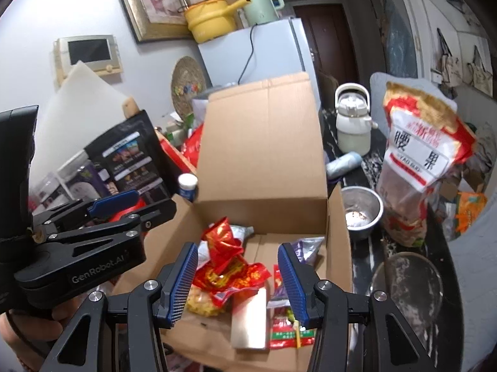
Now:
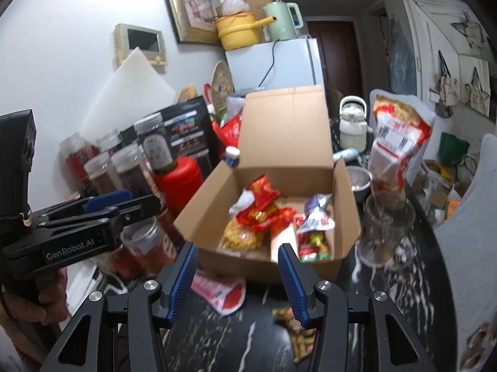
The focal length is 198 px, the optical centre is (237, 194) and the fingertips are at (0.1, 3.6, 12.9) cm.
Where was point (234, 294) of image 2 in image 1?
[192, 371]
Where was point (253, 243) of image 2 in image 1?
[214, 310]
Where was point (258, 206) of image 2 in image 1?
[215, 267]
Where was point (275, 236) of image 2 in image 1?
[239, 308]
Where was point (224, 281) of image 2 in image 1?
[181, 353]
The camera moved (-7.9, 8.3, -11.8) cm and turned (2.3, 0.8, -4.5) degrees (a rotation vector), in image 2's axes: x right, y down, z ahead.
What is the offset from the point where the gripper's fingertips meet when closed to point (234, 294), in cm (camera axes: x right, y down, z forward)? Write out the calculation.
Match in image 1: (192, 371)
Lens distortion: too large to triangulate
Depth ≈ 29.1 cm
Right of the camera ≈ -0.5 cm
Down from the camera ≈ 16.4 cm
Offset = (right, down, depth) - fingertips = (-0.5, 16.4, 29.1) - (0.1, 3.6, 12.9) = (-0.6, 12.8, 16.2) cm
Between the fingers? no
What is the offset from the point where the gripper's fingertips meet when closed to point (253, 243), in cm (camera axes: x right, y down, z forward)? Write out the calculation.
Match in image 1: (214, 310)
Lens distortion: too large to triangulate
Depth ≈ 35.9 cm
Right of the camera ≈ 2.9 cm
Down from the camera ≈ 9.1 cm
Offset = (right, down, depth) - fingertips = (2.9, 9.1, 35.9) - (0.1, 3.6, 12.9) = (2.8, 5.5, 23.0) cm
Between the fingers? no
